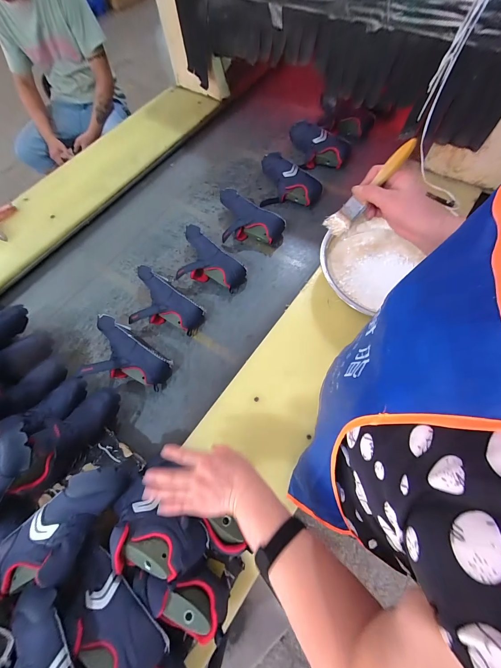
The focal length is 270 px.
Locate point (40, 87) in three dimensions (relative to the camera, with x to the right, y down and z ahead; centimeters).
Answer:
(-121.7, -142.6, 155.6)

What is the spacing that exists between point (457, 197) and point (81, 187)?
1.311m

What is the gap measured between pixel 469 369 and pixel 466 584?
10.6 cm

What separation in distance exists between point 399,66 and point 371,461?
1053 mm

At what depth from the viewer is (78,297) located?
846mm

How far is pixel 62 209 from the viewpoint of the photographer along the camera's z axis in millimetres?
987

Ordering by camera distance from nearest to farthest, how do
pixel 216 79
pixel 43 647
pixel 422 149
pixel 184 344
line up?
1. pixel 43 647
2. pixel 184 344
3. pixel 422 149
4. pixel 216 79

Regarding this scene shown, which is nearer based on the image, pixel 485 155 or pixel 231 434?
pixel 231 434

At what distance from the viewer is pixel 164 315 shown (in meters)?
0.749

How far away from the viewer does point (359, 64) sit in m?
0.786

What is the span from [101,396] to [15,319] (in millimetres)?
378

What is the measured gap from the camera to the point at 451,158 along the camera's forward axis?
832mm

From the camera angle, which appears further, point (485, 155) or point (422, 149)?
point (422, 149)

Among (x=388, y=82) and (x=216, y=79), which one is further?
(x=216, y=79)

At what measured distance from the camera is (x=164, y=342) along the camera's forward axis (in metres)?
0.771

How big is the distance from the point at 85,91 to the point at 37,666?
2.306 meters

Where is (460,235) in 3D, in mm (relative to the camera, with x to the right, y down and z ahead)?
(142, -67, 181)

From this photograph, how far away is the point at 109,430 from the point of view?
62.5 centimetres

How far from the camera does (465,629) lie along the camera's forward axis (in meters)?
0.120

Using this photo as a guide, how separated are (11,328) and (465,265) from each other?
959 mm

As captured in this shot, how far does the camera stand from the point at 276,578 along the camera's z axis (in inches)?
12.29

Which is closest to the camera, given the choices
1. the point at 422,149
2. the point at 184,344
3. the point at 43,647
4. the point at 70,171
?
the point at 43,647

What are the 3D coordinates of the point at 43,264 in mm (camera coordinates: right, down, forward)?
(-718, -241, 930)
